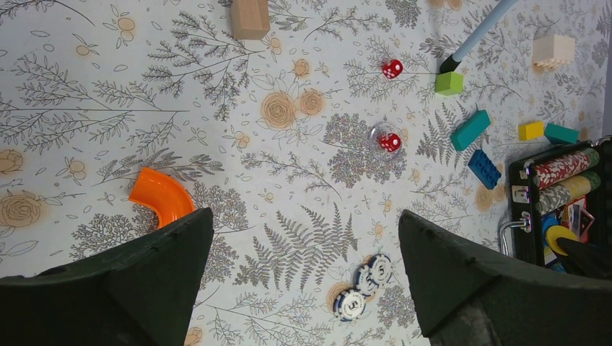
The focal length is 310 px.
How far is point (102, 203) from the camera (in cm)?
27.0
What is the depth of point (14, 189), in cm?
24.4
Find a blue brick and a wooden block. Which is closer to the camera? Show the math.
Blue brick: pixel (481, 165), depth ≈ 46.9 cm
Wooden block: pixel (251, 32), depth ≈ 29.7 cm
Comparison: 29.7 < 46.9
Closer to the camera: wooden block
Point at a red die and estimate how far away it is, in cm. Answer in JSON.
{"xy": [392, 68], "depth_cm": 38.2}
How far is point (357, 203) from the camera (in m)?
0.388
